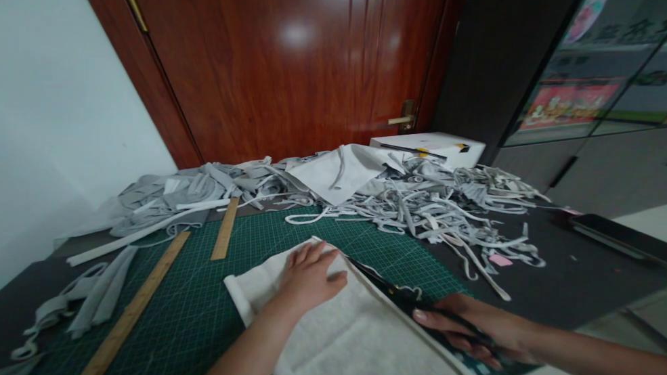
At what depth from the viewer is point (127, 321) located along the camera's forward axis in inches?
12.06

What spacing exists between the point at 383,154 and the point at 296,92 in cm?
44.4

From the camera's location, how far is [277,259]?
411 mm

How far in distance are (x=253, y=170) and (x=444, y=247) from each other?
53.5 cm

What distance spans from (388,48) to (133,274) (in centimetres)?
106.3

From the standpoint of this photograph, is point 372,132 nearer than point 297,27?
No

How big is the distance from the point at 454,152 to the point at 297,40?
2.305ft

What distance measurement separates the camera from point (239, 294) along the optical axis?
1.122ft

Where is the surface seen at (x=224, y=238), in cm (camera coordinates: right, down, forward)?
(-23.4, 14.4, 45.8)

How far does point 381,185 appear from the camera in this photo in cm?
56.8

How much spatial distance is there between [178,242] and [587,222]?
2.891 feet

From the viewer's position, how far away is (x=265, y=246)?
1.459 ft

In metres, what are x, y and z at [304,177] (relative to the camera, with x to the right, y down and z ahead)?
(-0.073, -0.036, 0.527)

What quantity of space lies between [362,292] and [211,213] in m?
0.424

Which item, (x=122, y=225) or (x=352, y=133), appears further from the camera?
(x=352, y=133)

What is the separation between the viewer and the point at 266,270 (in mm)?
391

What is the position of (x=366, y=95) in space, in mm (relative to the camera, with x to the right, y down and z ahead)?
(127, -475, 792)

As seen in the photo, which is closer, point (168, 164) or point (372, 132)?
point (168, 164)

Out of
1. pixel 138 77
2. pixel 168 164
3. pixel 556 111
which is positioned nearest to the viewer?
pixel 138 77

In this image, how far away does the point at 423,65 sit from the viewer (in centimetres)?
77.6

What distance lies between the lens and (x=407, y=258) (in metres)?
0.428

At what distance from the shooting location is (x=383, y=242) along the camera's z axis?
0.464 metres

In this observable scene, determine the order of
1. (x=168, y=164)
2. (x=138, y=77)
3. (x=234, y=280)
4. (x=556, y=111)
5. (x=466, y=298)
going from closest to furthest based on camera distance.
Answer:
(x=466, y=298) → (x=234, y=280) → (x=138, y=77) → (x=168, y=164) → (x=556, y=111)
